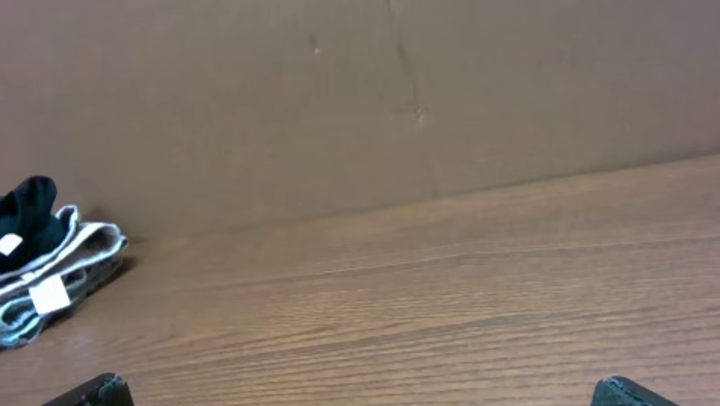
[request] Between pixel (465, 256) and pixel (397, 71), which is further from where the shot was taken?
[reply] pixel (397, 71)
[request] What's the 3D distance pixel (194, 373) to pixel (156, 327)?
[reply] 12.6 centimeters
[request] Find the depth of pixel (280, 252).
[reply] 63.1 centimeters
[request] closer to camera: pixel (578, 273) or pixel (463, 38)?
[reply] pixel (578, 273)
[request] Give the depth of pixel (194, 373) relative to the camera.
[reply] 44.5 centimeters
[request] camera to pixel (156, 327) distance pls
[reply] 54.5 centimeters
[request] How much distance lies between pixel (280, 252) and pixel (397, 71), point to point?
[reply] 26.5 centimeters
